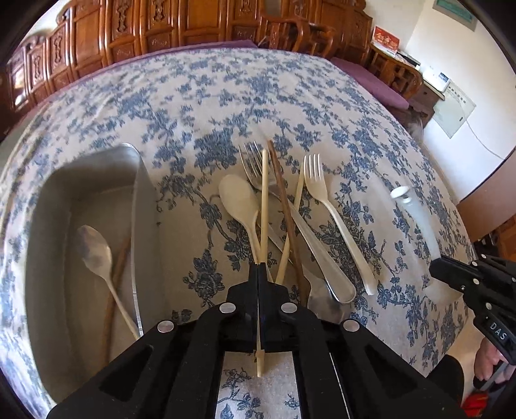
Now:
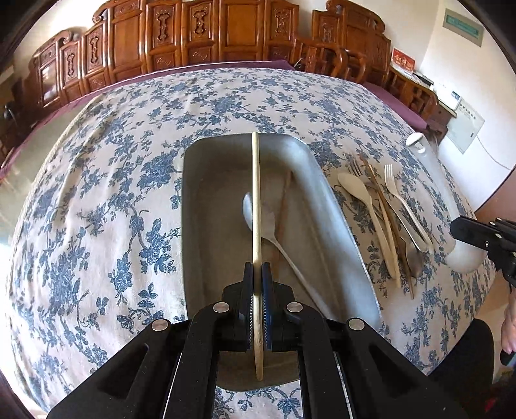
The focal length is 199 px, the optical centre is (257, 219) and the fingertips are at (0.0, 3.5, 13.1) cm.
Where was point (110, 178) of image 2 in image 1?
[26, 205]
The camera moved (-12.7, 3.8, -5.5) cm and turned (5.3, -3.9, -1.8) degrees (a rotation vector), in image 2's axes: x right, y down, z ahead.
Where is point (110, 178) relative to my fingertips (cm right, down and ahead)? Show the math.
In image 1: (26, 205)
Lens distortion: too large to triangulate
Depth by eye ~ 21.3 cm
Right of the camera ~ -20.3 cm
Down from the camera ~ -5.6 cm
Offset = (right, down, depth) - fingertips = (-20.3, -5.6, 21.3) - (0.0, 3.5, 13.1) = (-20.3, -9.1, 8.2) cm
Is that point where the fingertips would close? no
